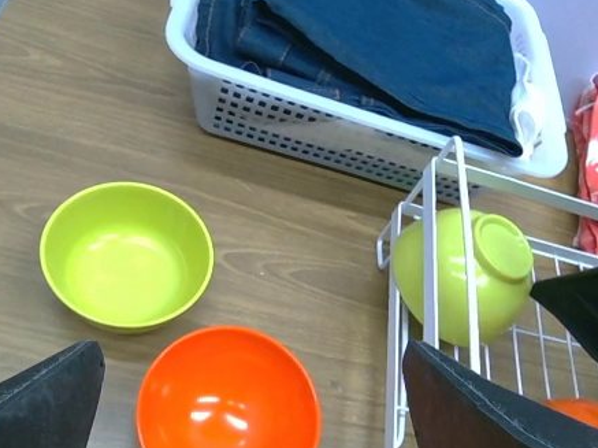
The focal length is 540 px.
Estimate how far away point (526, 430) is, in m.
0.08
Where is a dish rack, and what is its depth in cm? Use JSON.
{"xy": [537, 359], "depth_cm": 47.6}
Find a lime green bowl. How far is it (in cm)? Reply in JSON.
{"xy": [126, 250], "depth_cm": 40.3}
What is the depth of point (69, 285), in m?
0.37
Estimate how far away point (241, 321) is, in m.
0.41
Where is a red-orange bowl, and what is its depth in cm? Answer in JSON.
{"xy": [230, 418], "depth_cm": 35.3}
